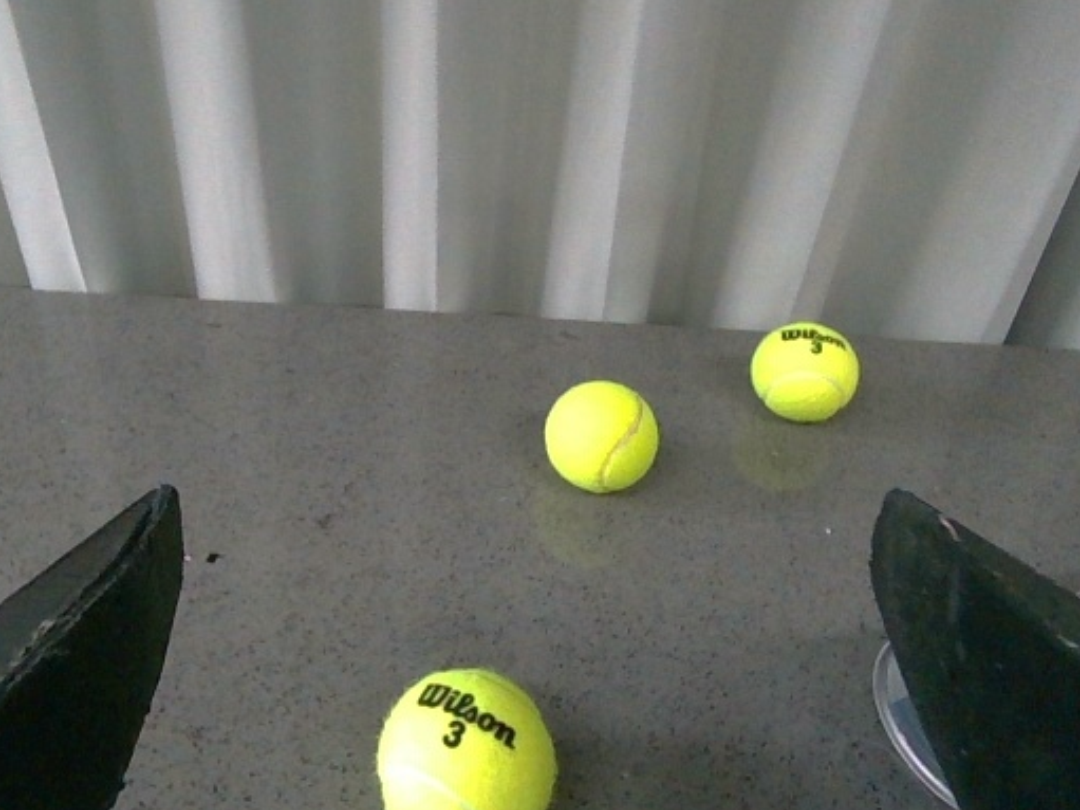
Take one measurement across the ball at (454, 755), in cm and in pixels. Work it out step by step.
Actual size ≈ 6.7 cm
Opposite edges: (377, 755), (554, 755)
Size in pixels = 554 - 377 = 177 px
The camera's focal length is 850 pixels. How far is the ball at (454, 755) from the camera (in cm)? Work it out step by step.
Distance = focal length × actual size / size in pixels = 850 × 6.7 / 177 = 32.2 cm
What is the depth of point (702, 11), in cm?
56.0
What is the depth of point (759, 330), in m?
0.69
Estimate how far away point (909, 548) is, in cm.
9.3
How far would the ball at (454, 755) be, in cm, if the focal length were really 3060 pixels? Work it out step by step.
Distance = focal length × actual size / size in pixels = 3060 × 6.7 / 177 = 115.8 cm
